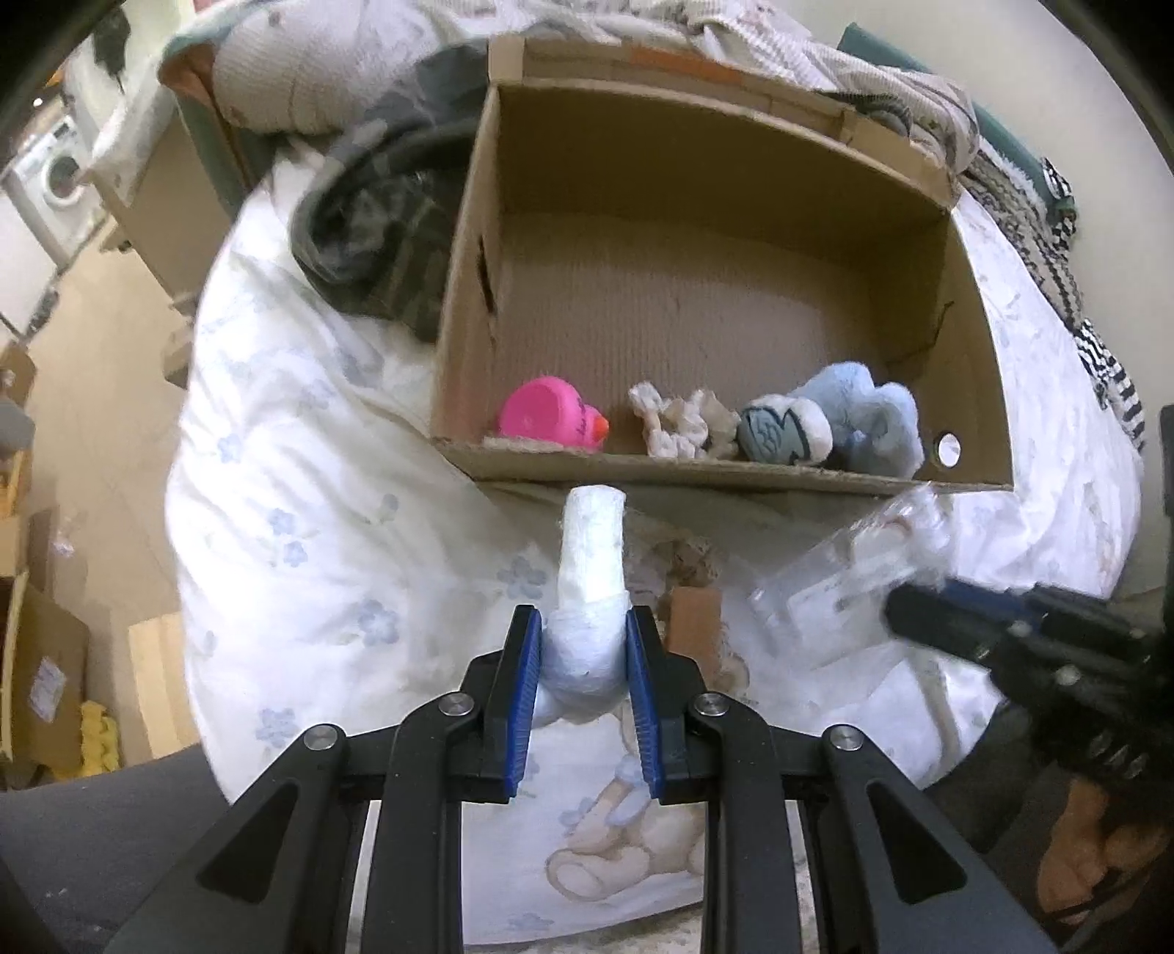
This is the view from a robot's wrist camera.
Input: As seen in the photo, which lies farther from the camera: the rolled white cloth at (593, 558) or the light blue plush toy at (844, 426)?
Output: The light blue plush toy
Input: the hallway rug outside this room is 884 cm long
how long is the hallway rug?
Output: the hallway rug is 884 cm long.
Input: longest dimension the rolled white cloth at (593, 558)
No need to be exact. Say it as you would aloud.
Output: Seven centimetres
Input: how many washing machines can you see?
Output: just one
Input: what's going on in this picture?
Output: a black gripper with blue pads holds a white bundle over a floral bedsheet, next to a cardboard box with a few small soft items and a pink toy in it.
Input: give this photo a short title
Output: gripper at work beside an open box
